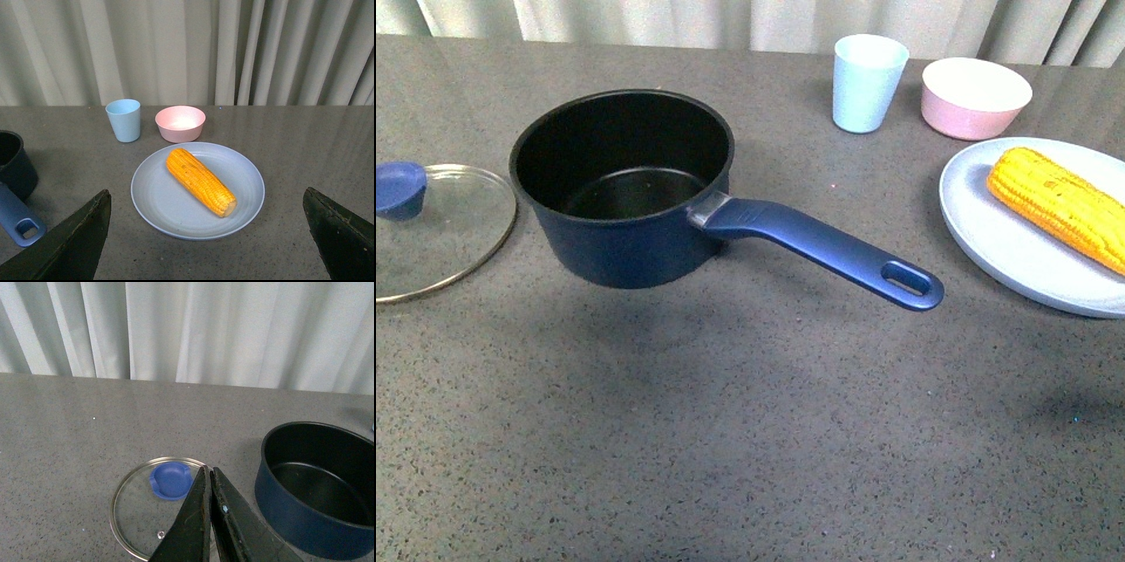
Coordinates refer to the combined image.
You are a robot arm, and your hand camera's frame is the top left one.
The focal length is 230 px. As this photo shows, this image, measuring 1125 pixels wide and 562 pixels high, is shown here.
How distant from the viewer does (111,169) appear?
1.529 feet

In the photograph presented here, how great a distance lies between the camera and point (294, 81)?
0.69 meters

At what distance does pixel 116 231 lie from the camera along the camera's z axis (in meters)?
0.35

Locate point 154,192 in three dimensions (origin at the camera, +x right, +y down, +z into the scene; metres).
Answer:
(-0.057, 0.086, 0.404)

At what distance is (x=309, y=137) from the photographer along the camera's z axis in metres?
0.56

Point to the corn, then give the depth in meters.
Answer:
(200,181), 0.369 meters

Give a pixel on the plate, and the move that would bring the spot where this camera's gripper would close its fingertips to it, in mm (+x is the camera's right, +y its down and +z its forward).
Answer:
(158, 201), offset (-55, 76, 288)

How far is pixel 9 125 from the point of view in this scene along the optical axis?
622mm

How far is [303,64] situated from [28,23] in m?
0.74

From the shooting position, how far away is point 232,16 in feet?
1.82

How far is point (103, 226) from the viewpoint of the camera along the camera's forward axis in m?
0.09

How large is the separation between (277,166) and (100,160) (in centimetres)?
36.9

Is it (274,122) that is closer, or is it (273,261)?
(273,261)

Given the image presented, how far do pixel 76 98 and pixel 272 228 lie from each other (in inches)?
25.49

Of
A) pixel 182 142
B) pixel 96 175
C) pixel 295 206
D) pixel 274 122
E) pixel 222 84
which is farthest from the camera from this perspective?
pixel 222 84

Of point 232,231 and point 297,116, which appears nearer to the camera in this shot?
point 232,231

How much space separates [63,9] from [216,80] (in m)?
0.44

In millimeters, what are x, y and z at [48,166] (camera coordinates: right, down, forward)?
(-287, 48, 479)

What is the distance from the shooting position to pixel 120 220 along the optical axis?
364 mm
